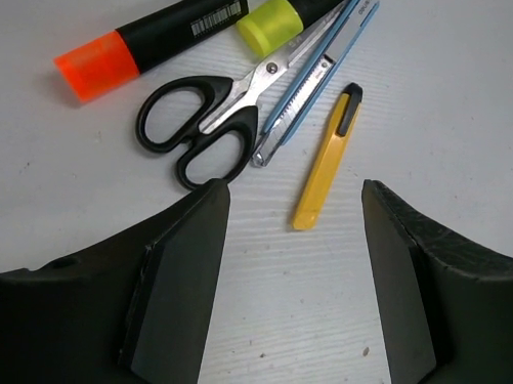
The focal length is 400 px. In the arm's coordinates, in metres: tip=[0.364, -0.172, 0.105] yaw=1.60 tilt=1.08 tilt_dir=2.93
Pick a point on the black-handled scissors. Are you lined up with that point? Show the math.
Black-handled scissors: at (228, 108)
Going straight down, the gripper lands at: (237, 192)
Error right in the image ≈ -0.007 m
Error up in the image ≈ 0.048 m
Image right, in the arm's axes = (cos(yaw), sin(yaw)) = (cos(1.60), sin(1.60)) = (-0.029, 1.000)
Image up, in the arm's axes = (-sin(yaw), cos(yaw)) = (-1.000, -0.029)
Move = error right · image right + error up · image up = -0.007 · (-0.029, 1.000) + 0.048 · (-1.000, -0.029) = (-0.048, -0.008) m
Goal = tip + move = (0.364, -0.172) + (-0.048, -0.008) = (0.316, -0.180) m
Length of the move = √((-0.048)² + (-0.008)²) = 0.049 m
Lined up (within 0.02 m)? 0.049 ≥ 0.02, so no
